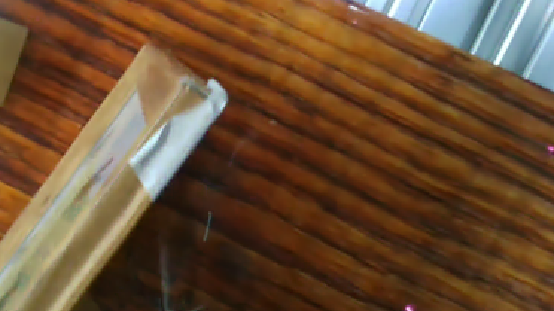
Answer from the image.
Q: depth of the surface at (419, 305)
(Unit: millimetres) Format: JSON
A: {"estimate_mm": 479}
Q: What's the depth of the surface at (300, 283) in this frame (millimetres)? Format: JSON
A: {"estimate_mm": 478}
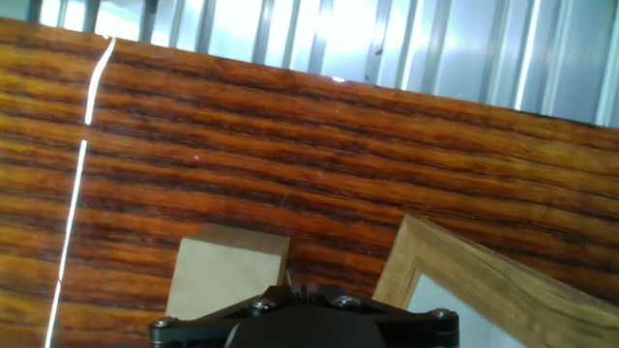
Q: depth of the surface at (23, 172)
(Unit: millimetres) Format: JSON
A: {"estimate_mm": 302}
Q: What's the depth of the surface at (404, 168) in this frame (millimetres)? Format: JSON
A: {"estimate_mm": 301}
